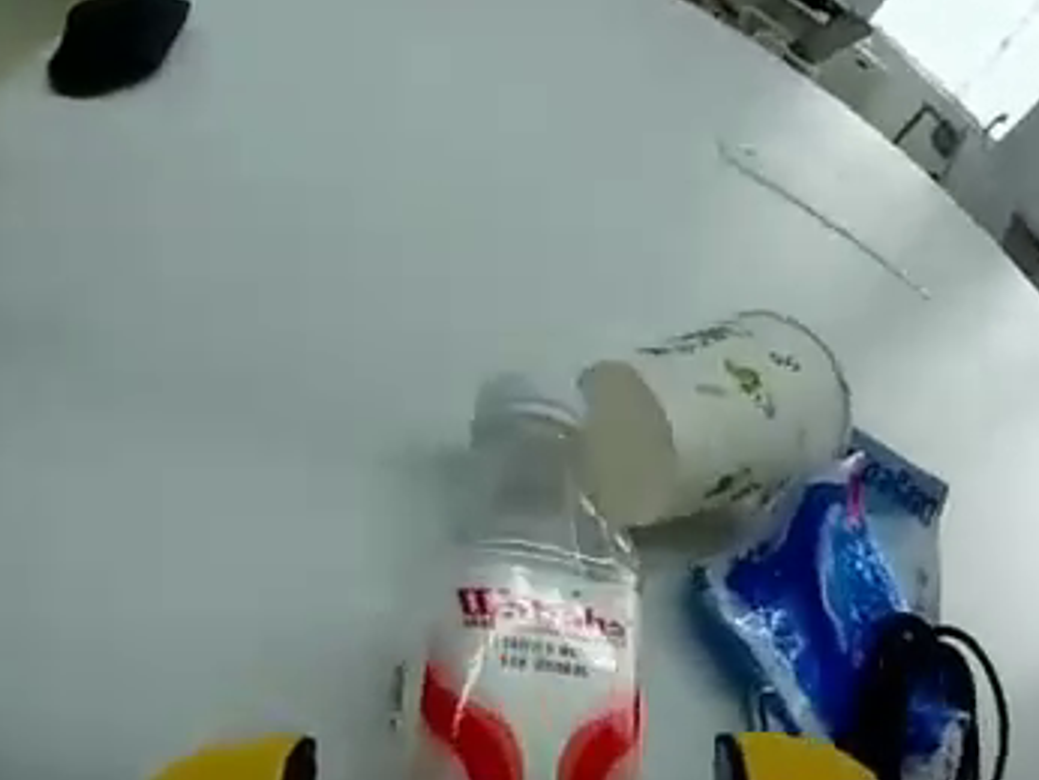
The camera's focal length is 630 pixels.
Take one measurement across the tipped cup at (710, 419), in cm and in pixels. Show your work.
Actual size ≈ 6.2 cm
Opposite edges: (682, 335), (744, 517)
Apparent size = √((744 − 682)² + (517 − 335)²) = 192 px
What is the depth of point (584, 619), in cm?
12.5
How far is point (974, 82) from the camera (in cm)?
246.4
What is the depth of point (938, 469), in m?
0.35
